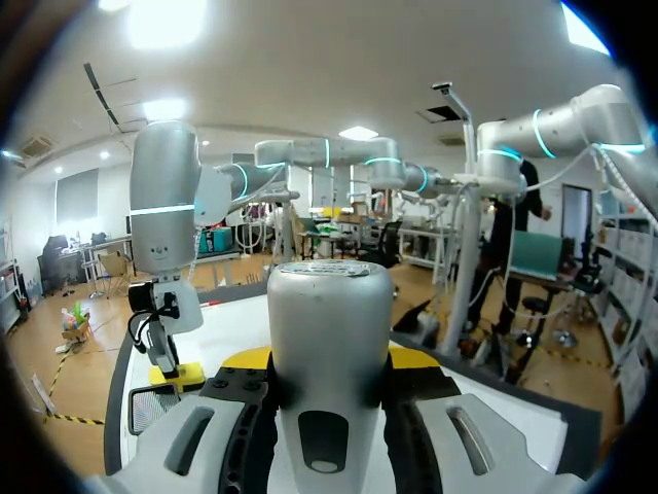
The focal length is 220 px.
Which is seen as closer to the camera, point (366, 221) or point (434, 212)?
point (434, 212)

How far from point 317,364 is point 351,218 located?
4.550m

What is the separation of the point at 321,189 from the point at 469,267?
470.3cm

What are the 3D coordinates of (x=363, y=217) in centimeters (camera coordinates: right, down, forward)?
(59.9, -76.8, 443.4)

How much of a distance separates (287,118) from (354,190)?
9.139ft

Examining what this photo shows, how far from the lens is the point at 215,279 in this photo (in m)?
2.365

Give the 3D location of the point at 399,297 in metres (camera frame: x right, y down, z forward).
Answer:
(0.789, 0.524, 2.534)

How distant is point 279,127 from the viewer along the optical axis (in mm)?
3471

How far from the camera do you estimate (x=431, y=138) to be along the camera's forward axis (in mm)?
3727

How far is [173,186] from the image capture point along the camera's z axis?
0.194 metres

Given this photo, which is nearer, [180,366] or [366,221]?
[180,366]

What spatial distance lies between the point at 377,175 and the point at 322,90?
2446mm

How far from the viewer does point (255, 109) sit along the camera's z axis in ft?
8.637

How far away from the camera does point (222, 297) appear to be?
68.5 centimetres

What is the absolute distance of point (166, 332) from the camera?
21.6cm

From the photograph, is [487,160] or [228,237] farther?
[228,237]

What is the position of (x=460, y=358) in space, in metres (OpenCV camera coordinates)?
(0.705, 0.582, 0.974)

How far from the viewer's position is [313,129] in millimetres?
3677

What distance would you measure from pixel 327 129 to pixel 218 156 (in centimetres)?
264.7

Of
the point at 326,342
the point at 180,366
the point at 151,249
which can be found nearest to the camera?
the point at 326,342

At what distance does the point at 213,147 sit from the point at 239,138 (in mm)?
773

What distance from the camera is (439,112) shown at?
253.9 centimetres

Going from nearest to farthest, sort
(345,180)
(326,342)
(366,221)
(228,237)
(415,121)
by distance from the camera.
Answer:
(326,342) < (228,237) < (415,121) < (366,221) < (345,180)
